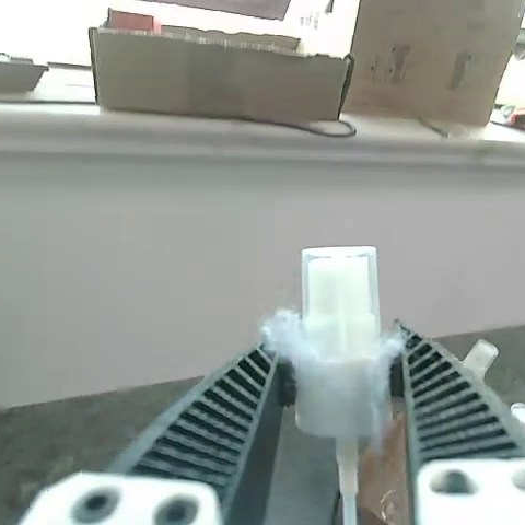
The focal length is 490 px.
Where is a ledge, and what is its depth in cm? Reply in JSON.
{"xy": [196, 124], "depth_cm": 36.1}
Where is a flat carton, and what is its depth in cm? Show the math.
Pixel: (218, 74)
Endpoints: (92, 67), (347, 91)
Size in the image = sqrt((347 - 92)**2 + (91 - 67)**2) = 256 px
True size ~ 17.7 cm
Depth = focal length * true size / size in the image = 490 * 17.7 / 256 = 33.9 cm
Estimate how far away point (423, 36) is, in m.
0.443
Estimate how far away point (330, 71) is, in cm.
36.1
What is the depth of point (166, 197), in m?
0.415
